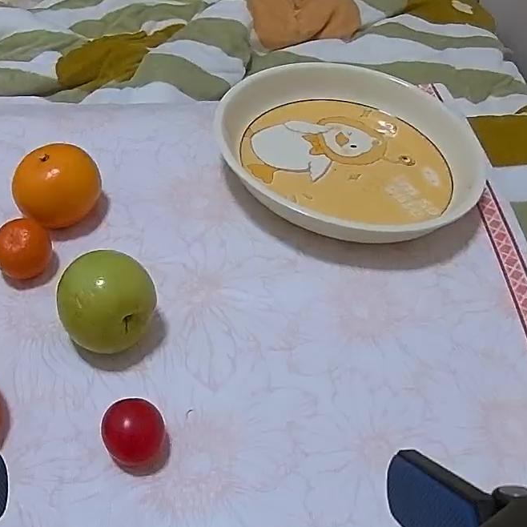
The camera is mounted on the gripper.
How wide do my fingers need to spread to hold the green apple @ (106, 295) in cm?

5.2 centimetres

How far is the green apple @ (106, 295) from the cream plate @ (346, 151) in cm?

23.9 centimetres

